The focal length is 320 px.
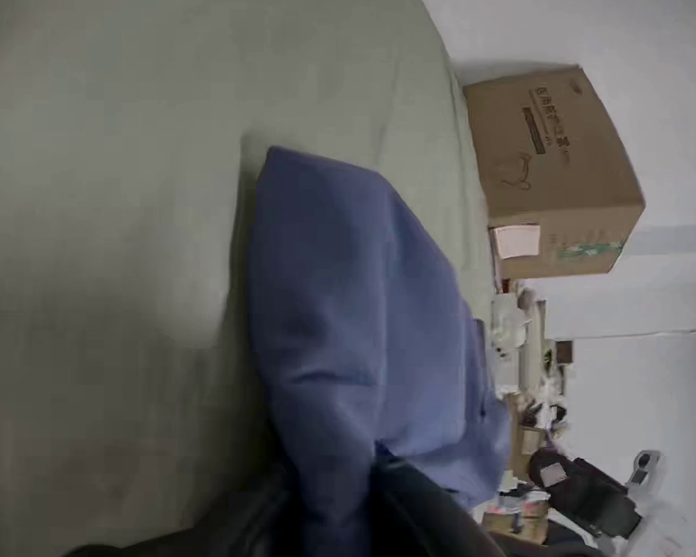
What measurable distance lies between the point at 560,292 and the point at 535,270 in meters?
2.211

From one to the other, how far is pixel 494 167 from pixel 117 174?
3.262 ft

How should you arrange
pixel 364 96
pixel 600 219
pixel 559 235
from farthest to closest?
pixel 559 235 → pixel 600 219 → pixel 364 96

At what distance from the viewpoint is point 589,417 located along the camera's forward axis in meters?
2.415

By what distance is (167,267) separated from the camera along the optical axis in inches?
2.55

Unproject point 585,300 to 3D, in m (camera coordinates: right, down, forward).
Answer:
(2.401, 0.151, 2.616)

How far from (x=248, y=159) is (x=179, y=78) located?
0.033 metres

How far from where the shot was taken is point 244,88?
0.090 meters

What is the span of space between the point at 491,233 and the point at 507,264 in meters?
0.267

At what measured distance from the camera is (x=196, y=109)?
0.074 m

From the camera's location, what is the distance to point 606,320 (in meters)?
2.458

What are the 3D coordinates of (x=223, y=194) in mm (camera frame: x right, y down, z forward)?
(-34, -24, 82)

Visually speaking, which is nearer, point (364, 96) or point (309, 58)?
point (309, 58)

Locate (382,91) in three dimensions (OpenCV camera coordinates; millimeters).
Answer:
(25, -134, 202)

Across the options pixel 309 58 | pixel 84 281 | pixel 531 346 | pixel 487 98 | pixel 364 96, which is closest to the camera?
pixel 84 281

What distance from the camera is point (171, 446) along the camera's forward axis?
5.8 cm

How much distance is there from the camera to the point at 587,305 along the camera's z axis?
2.597 metres

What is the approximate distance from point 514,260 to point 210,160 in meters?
1.135

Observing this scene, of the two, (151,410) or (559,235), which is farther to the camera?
(559,235)

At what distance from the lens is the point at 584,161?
0.718 meters

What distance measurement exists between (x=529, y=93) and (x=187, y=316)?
123.7cm

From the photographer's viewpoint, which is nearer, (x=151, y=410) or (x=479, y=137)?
(x=151, y=410)

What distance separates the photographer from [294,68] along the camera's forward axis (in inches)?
4.56
